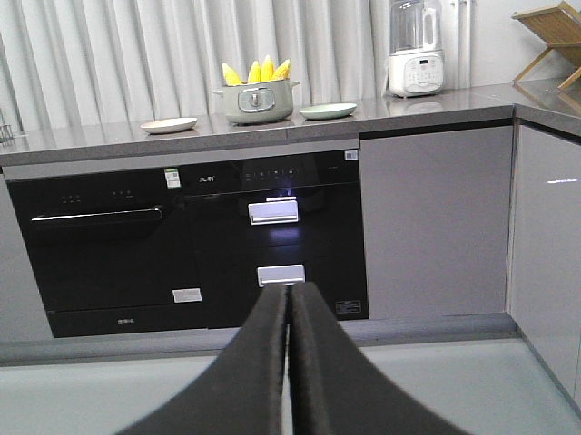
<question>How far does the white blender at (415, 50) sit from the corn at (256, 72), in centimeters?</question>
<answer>About 63.5 centimeters.</answer>
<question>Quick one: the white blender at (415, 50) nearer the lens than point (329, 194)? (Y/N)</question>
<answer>N</answer>
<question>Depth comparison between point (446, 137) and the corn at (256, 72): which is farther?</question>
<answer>The corn at (256, 72) is further.</answer>
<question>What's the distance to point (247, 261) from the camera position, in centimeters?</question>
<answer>The camera is 157.2 centimeters from point (247, 261).</answer>
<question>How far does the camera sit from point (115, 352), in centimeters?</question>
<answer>It's about 172.5 centimeters away.</answer>
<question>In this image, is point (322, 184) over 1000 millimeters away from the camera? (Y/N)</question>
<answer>Y</answer>
